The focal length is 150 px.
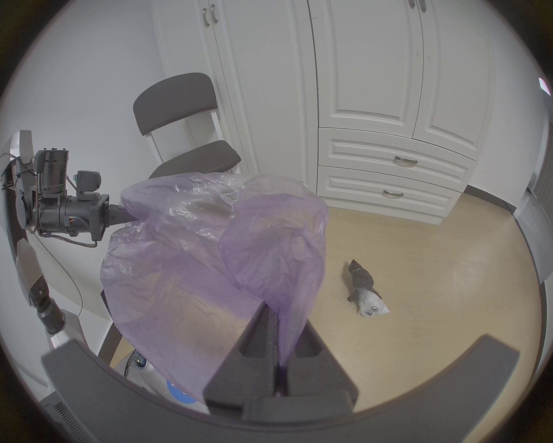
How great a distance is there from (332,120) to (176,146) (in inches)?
40.27

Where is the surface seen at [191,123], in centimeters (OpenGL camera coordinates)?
(-49.9, 57.6, -70.2)

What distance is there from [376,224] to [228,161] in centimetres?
77.3

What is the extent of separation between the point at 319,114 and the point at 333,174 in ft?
0.959

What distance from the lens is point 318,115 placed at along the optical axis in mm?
520

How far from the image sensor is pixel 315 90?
448 mm

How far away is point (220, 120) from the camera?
0.651 m

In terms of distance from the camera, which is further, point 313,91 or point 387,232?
point 387,232

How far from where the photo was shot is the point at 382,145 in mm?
498

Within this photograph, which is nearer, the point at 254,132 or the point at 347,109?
the point at 347,109

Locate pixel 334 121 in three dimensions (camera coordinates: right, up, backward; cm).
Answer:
(23.4, 40.1, -51.2)

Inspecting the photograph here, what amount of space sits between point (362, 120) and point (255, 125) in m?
0.473

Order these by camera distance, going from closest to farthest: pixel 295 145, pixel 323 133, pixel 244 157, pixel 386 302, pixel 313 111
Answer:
1. pixel 386 302
2. pixel 313 111
3. pixel 323 133
4. pixel 295 145
5. pixel 244 157

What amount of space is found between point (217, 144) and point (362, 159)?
649 mm

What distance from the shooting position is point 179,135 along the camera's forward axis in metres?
0.790

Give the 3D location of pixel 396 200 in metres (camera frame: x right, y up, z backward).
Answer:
(0.620, 0.110, -0.642)

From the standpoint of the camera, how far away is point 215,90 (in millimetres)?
538

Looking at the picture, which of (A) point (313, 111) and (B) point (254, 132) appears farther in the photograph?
(B) point (254, 132)

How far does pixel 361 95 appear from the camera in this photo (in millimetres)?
401

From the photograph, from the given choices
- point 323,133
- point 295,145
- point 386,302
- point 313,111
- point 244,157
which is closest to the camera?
point 386,302

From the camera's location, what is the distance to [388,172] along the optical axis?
0.566 meters

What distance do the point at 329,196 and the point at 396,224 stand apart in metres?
0.412

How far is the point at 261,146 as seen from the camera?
0.710m
